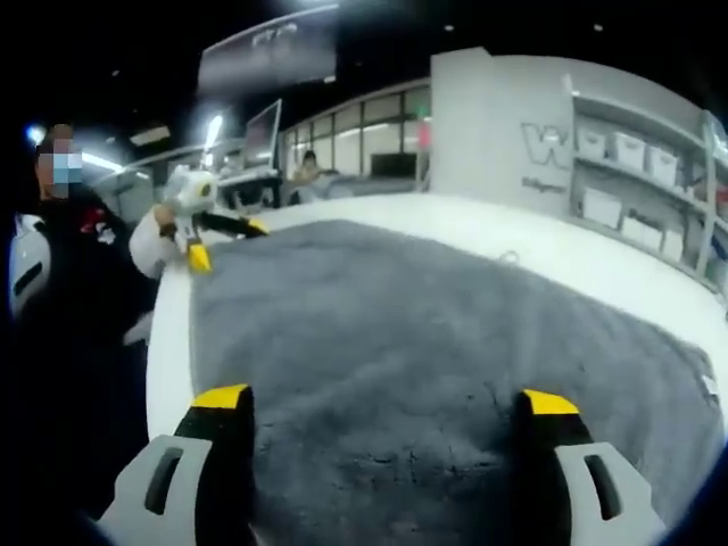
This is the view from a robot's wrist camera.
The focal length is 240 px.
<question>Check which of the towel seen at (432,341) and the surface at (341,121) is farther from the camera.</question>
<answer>the surface at (341,121)</answer>
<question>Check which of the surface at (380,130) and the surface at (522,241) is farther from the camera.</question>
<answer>the surface at (380,130)</answer>
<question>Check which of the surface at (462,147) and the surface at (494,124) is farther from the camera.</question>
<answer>the surface at (462,147)</answer>
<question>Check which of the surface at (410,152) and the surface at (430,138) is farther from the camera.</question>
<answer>the surface at (410,152)</answer>
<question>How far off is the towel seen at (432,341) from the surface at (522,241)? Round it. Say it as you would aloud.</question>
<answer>forty centimetres</answer>
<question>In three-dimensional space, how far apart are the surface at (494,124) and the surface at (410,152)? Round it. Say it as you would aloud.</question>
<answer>one hundred seventy centimetres</answer>
